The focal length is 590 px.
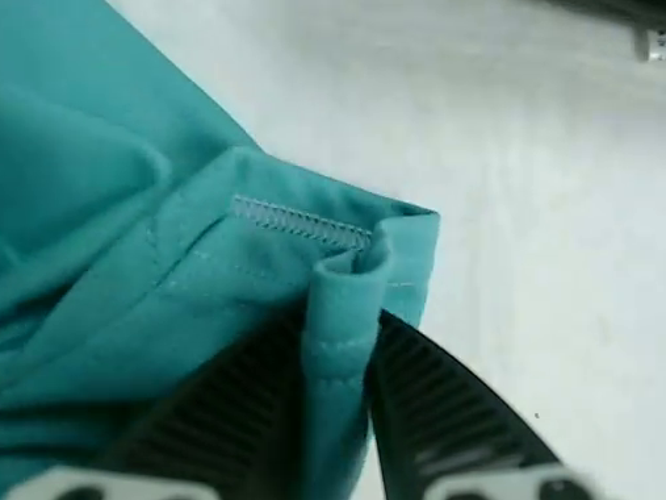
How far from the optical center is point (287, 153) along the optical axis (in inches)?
5.87

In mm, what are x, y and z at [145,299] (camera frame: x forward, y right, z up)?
(130, -40, -10)

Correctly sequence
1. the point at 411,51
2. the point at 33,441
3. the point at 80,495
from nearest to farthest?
the point at 80,495 → the point at 33,441 → the point at 411,51

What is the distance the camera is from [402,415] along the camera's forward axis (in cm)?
9.6

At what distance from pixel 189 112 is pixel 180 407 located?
0.07m

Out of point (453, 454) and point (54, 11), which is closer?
point (453, 454)

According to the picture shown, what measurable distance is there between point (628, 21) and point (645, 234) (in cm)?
6.3

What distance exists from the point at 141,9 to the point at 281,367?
0.319ft

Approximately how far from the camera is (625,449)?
0.495ft

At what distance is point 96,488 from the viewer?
78 millimetres

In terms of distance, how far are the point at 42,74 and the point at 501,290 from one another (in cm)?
12.0

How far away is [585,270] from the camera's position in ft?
0.51

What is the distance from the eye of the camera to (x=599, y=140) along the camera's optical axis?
0.16m

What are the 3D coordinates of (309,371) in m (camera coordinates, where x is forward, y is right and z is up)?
(0.111, -0.004, -0.023)

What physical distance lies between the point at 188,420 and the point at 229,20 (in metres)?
0.10

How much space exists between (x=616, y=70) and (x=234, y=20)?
10.7cm

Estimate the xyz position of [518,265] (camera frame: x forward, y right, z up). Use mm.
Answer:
(153, 49, -4)

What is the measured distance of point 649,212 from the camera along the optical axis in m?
0.16

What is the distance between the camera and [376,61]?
15.5 centimetres

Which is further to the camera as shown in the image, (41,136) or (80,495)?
(41,136)

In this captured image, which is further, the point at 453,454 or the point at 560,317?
the point at 560,317

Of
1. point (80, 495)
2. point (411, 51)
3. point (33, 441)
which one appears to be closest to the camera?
point (80, 495)

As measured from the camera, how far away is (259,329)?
0.12 m
